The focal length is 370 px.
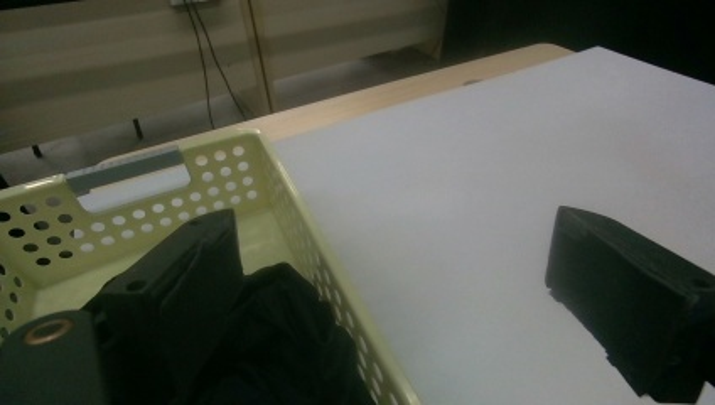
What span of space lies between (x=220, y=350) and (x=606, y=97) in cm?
55.9

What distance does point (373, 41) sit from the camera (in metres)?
1.650

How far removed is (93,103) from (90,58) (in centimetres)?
15.0

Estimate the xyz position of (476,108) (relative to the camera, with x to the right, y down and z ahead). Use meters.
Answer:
(0.157, -0.121, 0.474)

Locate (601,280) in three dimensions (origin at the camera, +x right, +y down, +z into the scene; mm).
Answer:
(52, 17, 77)

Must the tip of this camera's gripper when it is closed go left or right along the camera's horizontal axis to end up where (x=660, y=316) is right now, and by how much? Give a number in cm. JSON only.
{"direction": "right", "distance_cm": 4.3}

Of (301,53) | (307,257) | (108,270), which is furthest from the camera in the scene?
(301,53)

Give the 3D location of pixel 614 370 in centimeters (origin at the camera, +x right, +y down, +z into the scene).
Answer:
(16.4, 10.7, 22.9)

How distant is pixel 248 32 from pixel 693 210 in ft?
4.586

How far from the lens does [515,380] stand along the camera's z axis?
0.739ft

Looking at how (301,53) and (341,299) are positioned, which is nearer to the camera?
(341,299)

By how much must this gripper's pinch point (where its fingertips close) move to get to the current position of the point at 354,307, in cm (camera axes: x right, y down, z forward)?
(-1.1, 4.4, 6.1)

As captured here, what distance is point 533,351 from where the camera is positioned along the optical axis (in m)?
0.238

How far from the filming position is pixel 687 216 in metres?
0.327

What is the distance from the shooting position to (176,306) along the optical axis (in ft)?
0.217

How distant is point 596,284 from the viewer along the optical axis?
79 mm

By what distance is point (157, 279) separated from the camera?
6.4 cm

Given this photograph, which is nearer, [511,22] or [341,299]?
[341,299]

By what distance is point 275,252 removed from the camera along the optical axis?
0.303 m

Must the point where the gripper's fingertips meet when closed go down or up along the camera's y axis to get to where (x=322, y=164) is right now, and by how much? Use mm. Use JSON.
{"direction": "up", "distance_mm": 47}

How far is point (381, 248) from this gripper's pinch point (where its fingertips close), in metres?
0.196

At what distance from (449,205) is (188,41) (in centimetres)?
125.7

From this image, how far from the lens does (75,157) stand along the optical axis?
1.417 meters

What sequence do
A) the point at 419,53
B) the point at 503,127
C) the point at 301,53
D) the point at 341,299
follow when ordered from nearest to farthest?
the point at 341,299, the point at 503,127, the point at 301,53, the point at 419,53

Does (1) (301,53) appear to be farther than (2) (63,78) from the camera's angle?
Yes

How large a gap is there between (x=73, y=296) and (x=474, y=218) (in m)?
0.333

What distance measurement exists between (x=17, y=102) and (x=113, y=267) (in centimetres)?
122.6
